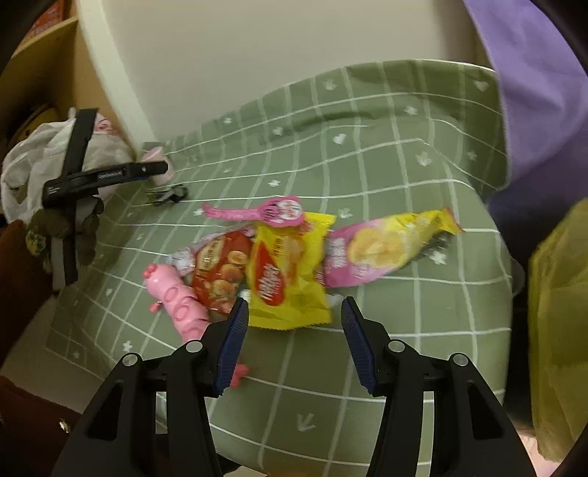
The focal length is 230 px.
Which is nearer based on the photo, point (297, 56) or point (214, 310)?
point (214, 310)

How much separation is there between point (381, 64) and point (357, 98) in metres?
0.058

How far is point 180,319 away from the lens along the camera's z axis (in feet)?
0.542

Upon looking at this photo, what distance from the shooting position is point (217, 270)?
197mm

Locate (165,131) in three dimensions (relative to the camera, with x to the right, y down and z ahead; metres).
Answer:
(-0.277, -0.252, 0.391)

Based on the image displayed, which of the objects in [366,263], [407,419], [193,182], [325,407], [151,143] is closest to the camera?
[407,419]

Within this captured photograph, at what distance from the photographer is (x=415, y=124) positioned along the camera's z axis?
20.4 centimetres

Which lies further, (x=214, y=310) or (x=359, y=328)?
(x=214, y=310)

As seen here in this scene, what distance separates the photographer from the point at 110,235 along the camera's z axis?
32.3cm

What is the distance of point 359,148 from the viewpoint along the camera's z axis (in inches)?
9.09

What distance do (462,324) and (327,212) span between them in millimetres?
172

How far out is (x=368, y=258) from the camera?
175 millimetres

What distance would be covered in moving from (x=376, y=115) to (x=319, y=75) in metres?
0.092

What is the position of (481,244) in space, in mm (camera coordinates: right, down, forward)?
(173, -2, 156)

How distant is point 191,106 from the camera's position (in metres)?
0.334

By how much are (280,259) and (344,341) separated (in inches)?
3.40

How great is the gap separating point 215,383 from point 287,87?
0.338 meters

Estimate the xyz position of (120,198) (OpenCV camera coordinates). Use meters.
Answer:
(-0.338, -0.094, 0.343)

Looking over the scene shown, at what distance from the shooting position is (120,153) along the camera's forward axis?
0.324 m

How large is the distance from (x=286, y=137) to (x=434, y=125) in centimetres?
20.3

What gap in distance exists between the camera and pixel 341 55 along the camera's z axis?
0.713 ft

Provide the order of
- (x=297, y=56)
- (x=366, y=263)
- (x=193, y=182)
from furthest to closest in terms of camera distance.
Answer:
(x=193, y=182), (x=297, y=56), (x=366, y=263)
